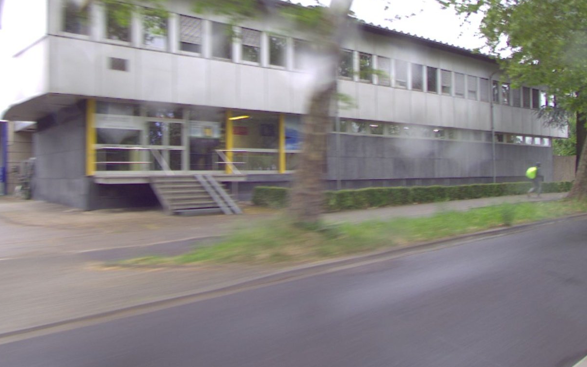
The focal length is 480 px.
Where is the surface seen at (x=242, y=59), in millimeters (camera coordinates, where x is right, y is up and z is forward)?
(-2222, 5102, 20270)

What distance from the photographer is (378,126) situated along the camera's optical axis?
29.8m

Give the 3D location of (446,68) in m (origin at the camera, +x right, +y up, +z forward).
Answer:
(9.26, 6.82, 30.21)

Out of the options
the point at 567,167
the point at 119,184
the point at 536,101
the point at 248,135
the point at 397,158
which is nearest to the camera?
the point at 119,184

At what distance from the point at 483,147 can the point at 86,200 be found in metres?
26.7

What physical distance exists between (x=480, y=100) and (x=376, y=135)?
998cm

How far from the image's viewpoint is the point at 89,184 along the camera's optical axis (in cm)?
1654

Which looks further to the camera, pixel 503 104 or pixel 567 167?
pixel 567 167

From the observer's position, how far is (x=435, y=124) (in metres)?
30.0

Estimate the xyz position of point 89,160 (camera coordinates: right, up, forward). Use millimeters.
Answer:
(-7347, 770, 16675)

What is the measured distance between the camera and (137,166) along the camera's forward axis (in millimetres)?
18078

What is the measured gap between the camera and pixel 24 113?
20.6 metres

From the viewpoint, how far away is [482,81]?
1299 inches

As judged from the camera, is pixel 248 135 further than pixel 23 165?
No

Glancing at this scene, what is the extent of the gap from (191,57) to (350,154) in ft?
33.6

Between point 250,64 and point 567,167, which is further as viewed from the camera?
point 567,167

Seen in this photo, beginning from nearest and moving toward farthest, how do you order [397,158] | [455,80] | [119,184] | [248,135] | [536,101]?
1. [119,184]
2. [248,135]
3. [397,158]
4. [455,80]
5. [536,101]

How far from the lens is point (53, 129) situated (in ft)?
65.7

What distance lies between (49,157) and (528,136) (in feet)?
110

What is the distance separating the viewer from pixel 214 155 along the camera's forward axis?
68.3ft

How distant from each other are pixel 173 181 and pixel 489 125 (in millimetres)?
24332

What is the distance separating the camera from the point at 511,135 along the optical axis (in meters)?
36.4

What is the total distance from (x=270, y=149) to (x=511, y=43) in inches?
411
